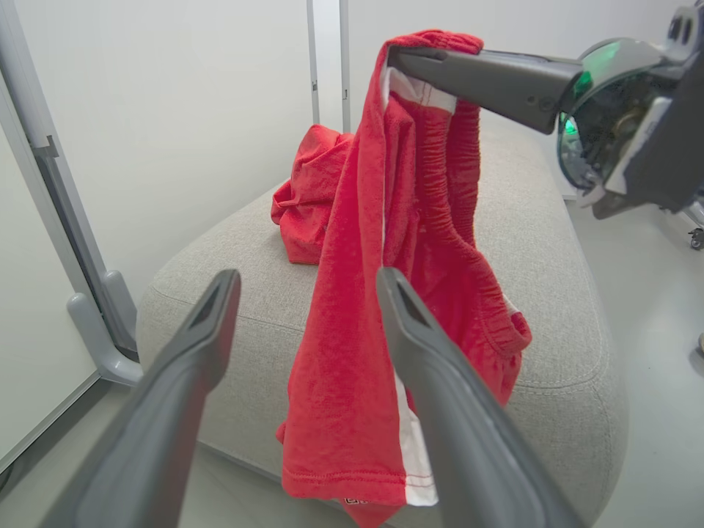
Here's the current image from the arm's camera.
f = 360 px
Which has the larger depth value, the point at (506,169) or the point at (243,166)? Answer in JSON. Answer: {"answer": "point at (243,166)"}
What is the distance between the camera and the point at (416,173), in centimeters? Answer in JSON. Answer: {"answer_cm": 18.2}
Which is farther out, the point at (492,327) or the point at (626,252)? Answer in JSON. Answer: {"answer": "point at (626,252)"}
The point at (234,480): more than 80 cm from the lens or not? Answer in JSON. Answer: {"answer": false}
